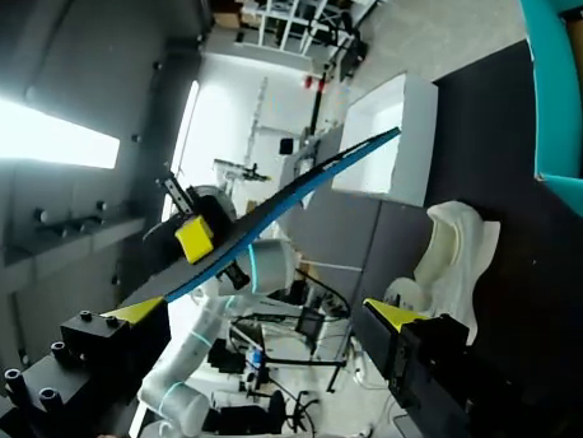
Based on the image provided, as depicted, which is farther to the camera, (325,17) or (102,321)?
(325,17)

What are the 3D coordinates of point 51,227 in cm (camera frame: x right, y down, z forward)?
(-288.9, 13.7, 230.9)

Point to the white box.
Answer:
[399,138]

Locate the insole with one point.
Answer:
[278, 208]

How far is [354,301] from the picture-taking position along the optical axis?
2.549ft

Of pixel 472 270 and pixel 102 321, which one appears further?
pixel 472 270

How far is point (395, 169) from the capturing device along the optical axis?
1.717 ft

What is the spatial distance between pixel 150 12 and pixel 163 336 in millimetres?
4992

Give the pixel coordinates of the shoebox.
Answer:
[541, 61]

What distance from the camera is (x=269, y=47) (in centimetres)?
441.4

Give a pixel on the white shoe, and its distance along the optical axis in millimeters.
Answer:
(446,256), 370 millimeters

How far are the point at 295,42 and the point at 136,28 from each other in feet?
9.804

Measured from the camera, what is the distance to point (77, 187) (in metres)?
2.749

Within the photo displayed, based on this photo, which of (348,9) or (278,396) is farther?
(348,9)

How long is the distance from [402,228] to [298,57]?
504.3cm

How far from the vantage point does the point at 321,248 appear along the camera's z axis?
1202 millimetres

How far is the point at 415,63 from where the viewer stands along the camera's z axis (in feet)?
6.313

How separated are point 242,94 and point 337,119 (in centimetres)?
190.1

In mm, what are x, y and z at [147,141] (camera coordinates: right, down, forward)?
(-2681, -1436, 4375)

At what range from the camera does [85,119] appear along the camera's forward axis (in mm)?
2588

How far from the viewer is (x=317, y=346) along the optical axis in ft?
6.822
